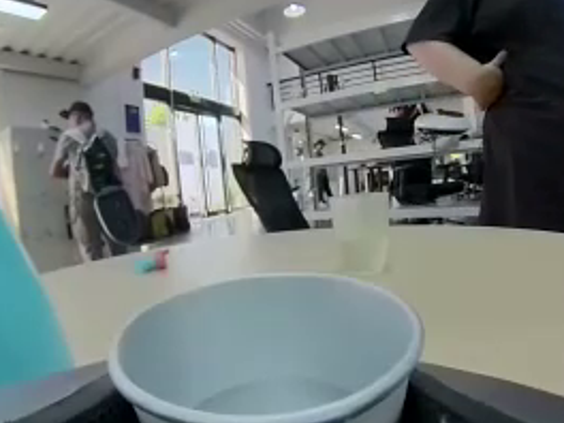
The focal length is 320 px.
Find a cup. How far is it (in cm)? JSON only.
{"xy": [355, 214], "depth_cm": 39.2}
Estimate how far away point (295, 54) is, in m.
2.333
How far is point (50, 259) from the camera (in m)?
3.308
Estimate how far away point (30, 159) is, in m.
3.134
